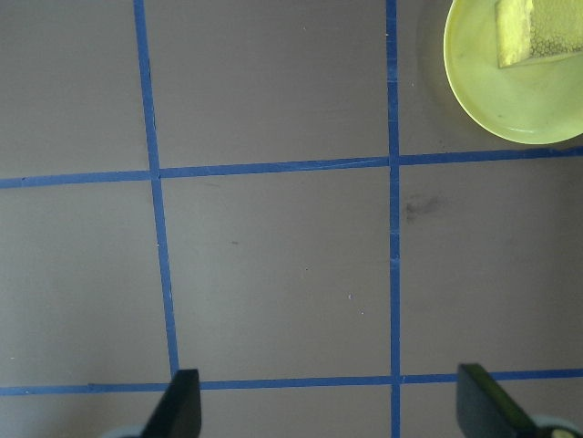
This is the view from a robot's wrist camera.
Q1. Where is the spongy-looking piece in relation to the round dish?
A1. It's on the round dish.

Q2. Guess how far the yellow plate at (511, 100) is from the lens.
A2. 40.7 centimeters

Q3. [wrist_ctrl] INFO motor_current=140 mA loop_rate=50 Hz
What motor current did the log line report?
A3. 140 mA

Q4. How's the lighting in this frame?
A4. Somewhat dim but clear

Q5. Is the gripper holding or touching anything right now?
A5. No, there's nothing between the fingers.

